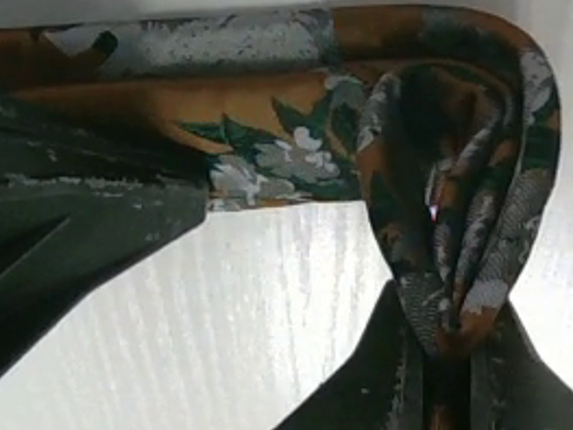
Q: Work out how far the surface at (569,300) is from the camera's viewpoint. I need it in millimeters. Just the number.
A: 201
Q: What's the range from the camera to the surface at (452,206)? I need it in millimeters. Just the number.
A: 146
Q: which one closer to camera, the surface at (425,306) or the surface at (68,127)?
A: surface at (425,306)
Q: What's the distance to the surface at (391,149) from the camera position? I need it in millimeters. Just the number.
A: 150
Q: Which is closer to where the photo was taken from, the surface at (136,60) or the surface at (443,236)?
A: surface at (443,236)
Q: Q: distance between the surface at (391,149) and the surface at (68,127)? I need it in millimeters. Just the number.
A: 58
